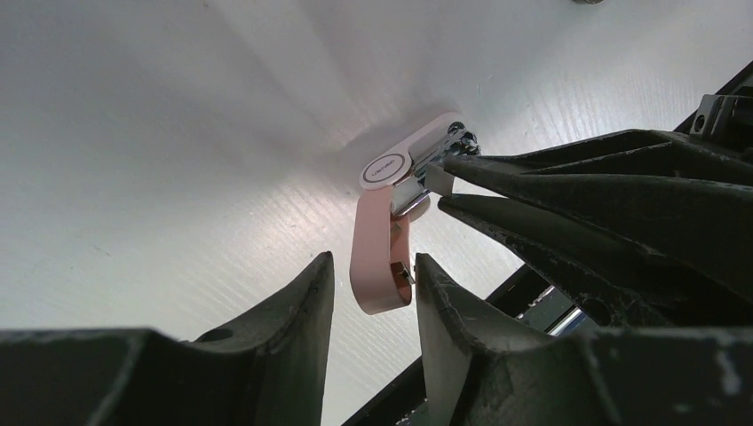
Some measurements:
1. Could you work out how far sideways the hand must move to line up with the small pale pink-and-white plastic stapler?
0.5 inches right.
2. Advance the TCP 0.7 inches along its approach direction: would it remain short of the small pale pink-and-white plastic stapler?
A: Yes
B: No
A
